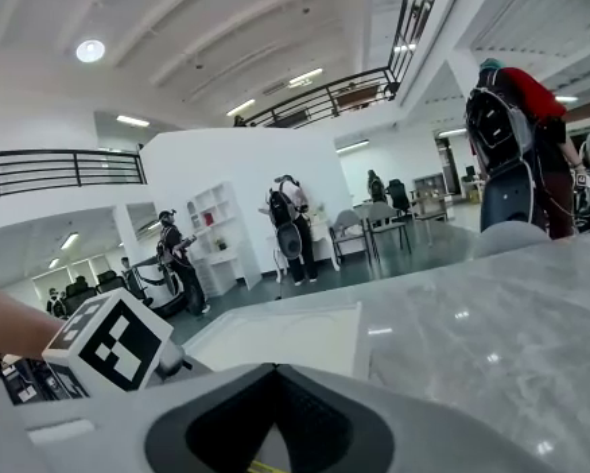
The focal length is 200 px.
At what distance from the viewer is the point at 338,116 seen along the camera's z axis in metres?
4.208

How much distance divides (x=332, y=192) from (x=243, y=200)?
4.959ft

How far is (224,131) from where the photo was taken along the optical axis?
3338 millimetres

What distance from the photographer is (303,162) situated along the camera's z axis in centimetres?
320.1

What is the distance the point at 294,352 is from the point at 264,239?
11.193ft

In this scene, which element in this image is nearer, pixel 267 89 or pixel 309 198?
pixel 309 198

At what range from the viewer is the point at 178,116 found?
5.588 metres

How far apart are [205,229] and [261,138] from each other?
1.907 meters

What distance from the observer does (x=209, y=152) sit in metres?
3.455

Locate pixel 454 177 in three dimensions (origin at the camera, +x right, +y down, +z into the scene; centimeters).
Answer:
(428.5, -170.3, 478.6)

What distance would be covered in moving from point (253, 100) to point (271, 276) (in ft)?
21.176

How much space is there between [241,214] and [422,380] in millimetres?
3592

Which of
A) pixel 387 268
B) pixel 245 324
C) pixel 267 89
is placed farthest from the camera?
pixel 267 89

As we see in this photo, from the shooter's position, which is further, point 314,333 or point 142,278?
point 142,278

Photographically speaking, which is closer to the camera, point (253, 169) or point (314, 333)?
point (314, 333)

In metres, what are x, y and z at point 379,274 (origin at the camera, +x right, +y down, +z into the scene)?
(1.007, 0.430, 2.316)

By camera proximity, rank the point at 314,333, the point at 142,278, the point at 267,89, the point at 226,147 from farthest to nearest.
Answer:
the point at 267,89 > the point at 226,147 > the point at 142,278 > the point at 314,333

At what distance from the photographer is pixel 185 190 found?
12.097 ft

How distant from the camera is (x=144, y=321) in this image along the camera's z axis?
13.1cm

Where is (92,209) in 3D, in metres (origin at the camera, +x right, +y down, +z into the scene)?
(-3.623, -0.627, 2.722)

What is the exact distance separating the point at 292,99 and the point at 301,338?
5413mm

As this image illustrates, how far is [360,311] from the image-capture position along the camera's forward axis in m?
0.245

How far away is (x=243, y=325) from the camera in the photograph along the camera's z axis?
307mm
